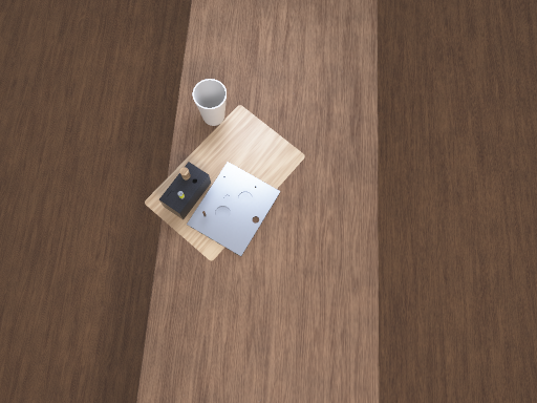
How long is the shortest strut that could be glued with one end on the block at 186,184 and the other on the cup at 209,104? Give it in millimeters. 124 millimeters
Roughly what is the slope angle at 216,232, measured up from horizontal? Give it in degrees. 1°
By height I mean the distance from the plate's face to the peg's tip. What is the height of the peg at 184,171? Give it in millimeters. 31 millimeters
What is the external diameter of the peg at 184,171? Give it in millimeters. 20 millimeters
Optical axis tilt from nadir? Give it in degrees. 17°
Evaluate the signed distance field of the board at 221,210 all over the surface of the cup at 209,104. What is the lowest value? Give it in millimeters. 106 millimeters
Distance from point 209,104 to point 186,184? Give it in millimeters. 240 millimeters
